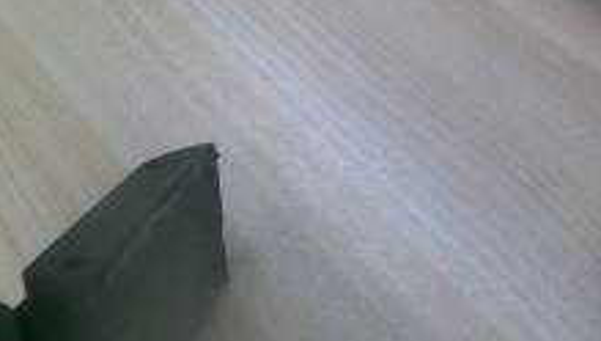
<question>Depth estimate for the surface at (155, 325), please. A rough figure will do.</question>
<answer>0.07 m</answer>
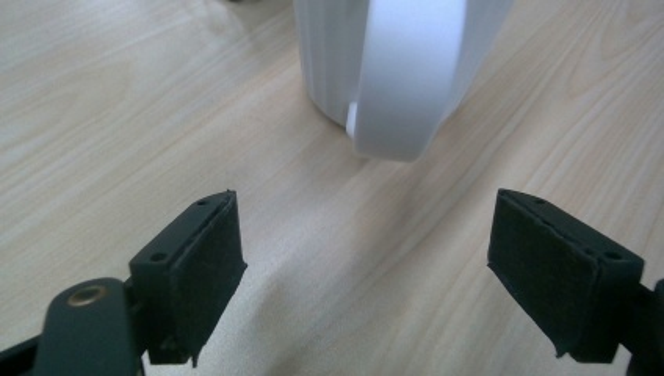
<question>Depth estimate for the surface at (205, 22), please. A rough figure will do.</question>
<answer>0.20 m</answer>
